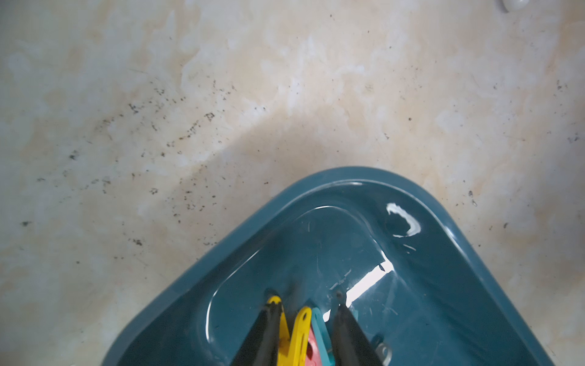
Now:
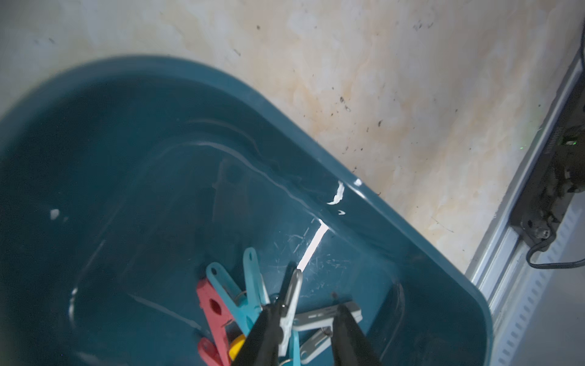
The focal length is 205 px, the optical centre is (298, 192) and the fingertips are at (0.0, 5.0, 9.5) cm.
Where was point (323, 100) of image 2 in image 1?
[452, 190]
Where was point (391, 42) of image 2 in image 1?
[538, 150]
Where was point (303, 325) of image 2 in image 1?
out of view
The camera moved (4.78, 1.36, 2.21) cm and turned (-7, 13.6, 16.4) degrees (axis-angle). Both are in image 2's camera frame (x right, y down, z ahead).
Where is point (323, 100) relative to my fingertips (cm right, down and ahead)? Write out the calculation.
Same point in image 1: (452, 190)
Lens distortion: small
Corrected for the turn = (452, 190) rotated by (7, -13.6, -16.4) degrees = (380, 135)
Disparity in x = 380 − 323 = 57 px
Pixels from centre = 380 − 298 = 82 px
Depth = (focal length × move right − pixels from centre × move ahead) / disparity = (205 × 4.78 − 82 × 2.21) / 57 = (979.9 − 181.22) / 57 = 798.68 / 57 = 14.0 cm
Right of the camera ≈ 1.7 cm
Down from the camera ≈ -5.8 cm
Offset = (right, down, depth) − fingertips = (1.7, -5.8, 14.0) − (0.0, 5.0, 9.5) = (1.7, -10.8, 4.5) cm
If I closed now, would that point be between the fingertips? no
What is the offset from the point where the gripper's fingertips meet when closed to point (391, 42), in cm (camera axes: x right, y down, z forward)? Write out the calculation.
Same point in image 1: (538, 150)
Lens distortion: small
Corrected for the turn = (538, 150) rotated by (7, -13.6, -16.4) degrees = (434, 84)
Disparity in x = 434 − 391 = 43 px
Pixels from centre = 434 − 298 = 136 px
Depth = (focal length × move right − pixels from centre × move ahead) / disparity = (205 × 4.78 − 136 × 2.21) / 43 = (979.9 − 300.56) / 43 = 679.34 / 43 = 15.8 cm
Right of the camera ≈ 7.1 cm
Down from the camera ≈ -10.8 cm
Offset = (right, down, depth) − fingertips = (7.1, -10.8, 15.8) − (0.0, 5.0, 9.5) = (7.1, -15.8, 6.3) cm
If I closed now, would that point be between the fingertips? no
